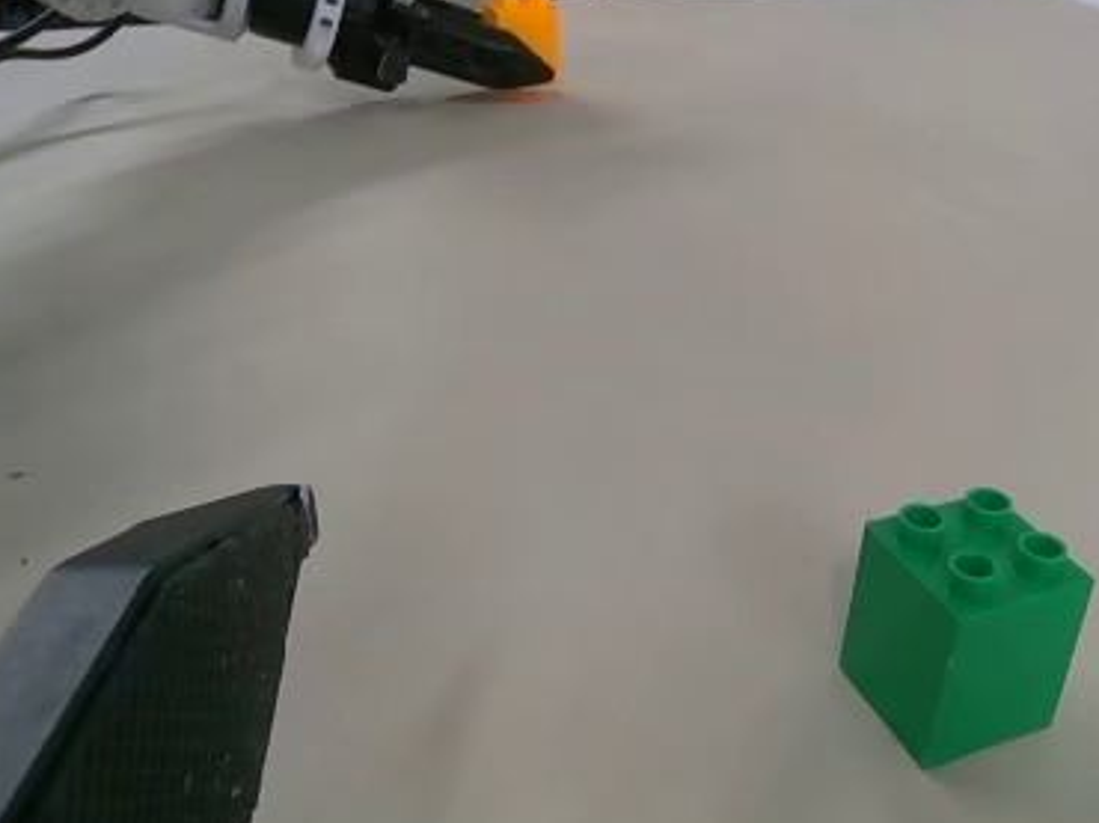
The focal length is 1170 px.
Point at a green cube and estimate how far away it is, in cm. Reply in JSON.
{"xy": [969, 598], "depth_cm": 21.1}
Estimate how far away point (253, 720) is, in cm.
9.0
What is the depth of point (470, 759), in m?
0.230
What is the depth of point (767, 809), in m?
0.223
